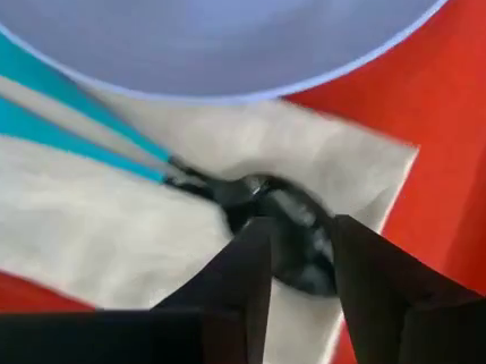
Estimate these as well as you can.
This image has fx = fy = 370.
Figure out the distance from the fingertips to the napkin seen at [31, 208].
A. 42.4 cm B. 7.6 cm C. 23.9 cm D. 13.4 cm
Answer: D
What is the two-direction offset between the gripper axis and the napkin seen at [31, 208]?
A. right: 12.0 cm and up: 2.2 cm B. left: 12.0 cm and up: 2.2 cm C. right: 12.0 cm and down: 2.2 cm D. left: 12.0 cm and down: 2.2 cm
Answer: D
